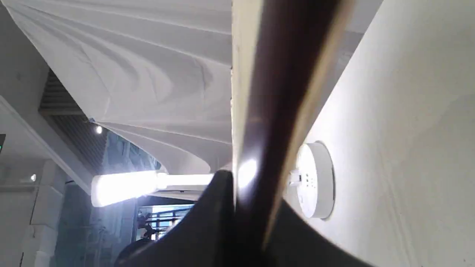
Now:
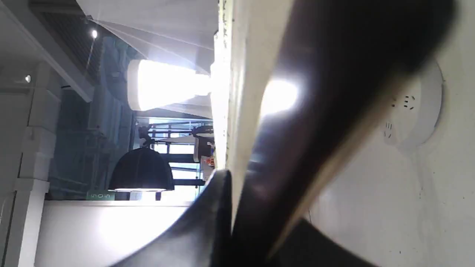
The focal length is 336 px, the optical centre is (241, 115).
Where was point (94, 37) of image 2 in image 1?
[98, 132]
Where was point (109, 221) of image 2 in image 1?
out of view
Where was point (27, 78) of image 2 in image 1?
[33, 176]
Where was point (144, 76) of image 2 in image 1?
[102, 185]
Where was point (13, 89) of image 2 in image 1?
[18, 188]
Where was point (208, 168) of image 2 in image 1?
hidden
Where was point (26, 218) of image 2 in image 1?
out of view
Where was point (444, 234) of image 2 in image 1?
out of view
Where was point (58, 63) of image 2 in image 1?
[63, 160]
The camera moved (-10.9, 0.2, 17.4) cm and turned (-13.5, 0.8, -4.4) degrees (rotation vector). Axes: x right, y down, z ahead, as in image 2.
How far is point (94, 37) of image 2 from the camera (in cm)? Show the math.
Match in image 1: (98, 132)
Lens distortion: small
With the camera's turn undone = (98, 132) rotated by (13.5, -0.8, 4.4) degrees = (92, 40)
Parallax in y = 40 - 37 = 3 px, too small to triangulate
Depth ≈ 503.8 cm
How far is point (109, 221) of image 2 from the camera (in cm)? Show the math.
Match in image 1: out of view, so can't triangulate
Depth ≈ 456.8 cm
